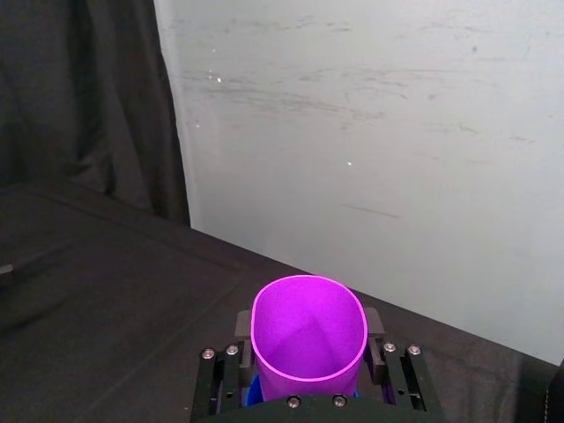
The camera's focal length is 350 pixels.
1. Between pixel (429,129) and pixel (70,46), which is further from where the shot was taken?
pixel (70,46)
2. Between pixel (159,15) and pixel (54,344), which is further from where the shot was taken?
pixel (159,15)
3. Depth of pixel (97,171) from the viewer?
0.82m
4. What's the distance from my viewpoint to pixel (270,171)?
0.79m
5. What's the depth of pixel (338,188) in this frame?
0.71m
